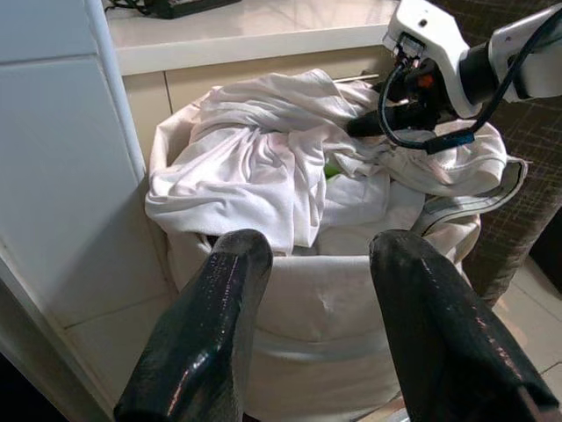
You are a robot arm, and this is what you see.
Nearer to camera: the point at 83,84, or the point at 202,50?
the point at 83,84
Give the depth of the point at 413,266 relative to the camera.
74 millimeters
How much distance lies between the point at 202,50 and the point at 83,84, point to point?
308 millimeters
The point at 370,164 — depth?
319 millimeters
